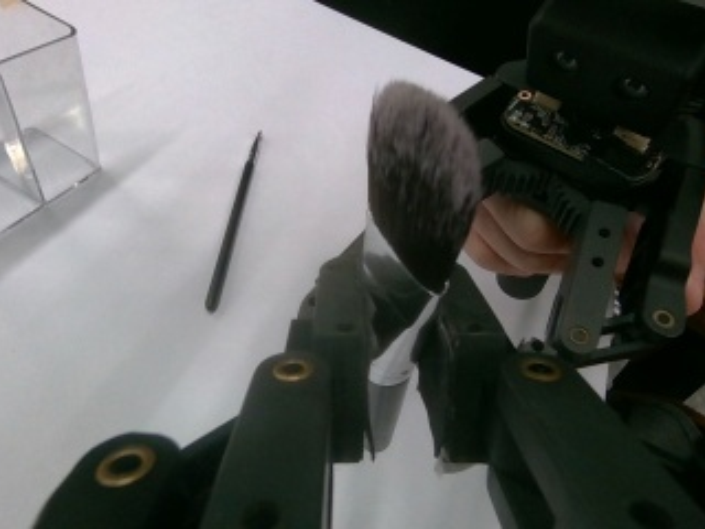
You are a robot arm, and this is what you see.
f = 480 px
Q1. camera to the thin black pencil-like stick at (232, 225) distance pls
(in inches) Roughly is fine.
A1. Approximately 11 inches.

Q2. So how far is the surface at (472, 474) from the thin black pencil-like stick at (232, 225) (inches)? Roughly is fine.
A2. They're about 7 inches apart.

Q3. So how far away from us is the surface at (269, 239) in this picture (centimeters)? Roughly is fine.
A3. It's 28 centimeters away.

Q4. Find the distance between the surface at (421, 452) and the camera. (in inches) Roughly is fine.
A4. Somewhere near 9 inches.

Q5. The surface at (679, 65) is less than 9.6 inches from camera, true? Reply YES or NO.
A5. YES

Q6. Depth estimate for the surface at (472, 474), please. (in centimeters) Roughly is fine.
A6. Estimated at 23 centimeters.

